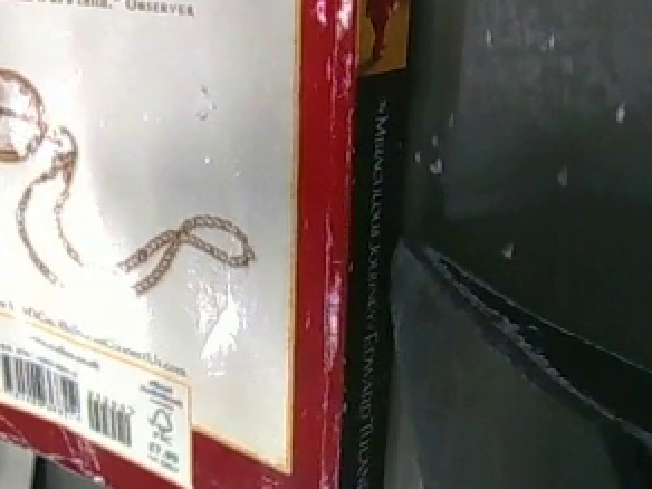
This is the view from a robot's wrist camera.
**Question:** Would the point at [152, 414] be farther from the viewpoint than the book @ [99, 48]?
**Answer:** yes

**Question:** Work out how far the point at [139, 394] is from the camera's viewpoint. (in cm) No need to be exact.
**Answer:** 18 centimeters

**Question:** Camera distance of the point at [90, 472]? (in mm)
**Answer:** 201 millimeters

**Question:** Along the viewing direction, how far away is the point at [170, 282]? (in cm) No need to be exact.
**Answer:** 17 centimeters

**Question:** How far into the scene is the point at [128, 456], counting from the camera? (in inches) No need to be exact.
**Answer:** 8 inches

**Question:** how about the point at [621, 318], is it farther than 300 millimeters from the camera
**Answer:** no

